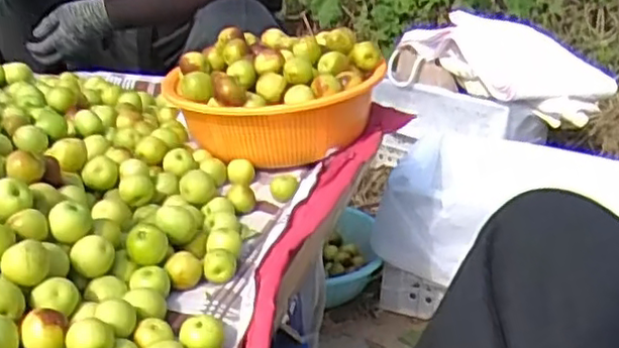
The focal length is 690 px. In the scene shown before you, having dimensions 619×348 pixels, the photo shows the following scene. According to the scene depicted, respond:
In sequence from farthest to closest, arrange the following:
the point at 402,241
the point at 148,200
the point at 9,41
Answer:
the point at 9,41, the point at 402,241, the point at 148,200

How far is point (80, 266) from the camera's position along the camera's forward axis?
0.55m

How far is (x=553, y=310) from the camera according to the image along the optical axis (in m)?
0.48

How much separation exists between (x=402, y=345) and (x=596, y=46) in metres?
1.38

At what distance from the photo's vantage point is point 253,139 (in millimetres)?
735

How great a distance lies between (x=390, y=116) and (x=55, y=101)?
418mm

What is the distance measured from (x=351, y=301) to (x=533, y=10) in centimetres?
133.9

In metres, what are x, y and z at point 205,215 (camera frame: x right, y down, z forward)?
(-0.100, 0.040, 0.668)

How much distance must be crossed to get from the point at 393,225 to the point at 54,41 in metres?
0.62

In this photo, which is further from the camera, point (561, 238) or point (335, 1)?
point (335, 1)

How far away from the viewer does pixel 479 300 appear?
535mm

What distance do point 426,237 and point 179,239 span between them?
0.57m

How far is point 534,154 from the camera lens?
126.9 centimetres

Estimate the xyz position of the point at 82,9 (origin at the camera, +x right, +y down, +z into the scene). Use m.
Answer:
(-0.369, -0.267, 1.127)

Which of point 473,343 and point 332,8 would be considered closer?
point 473,343

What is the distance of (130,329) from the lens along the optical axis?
494mm

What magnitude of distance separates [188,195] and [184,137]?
0.21 metres

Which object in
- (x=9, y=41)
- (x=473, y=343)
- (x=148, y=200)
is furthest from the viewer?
(x=9, y=41)

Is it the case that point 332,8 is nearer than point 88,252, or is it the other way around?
point 88,252

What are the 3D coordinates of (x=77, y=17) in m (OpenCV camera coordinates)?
(-0.377, -0.254, 1.128)

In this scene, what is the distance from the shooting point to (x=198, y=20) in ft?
3.75

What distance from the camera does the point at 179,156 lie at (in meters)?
0.73

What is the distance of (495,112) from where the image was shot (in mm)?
1502
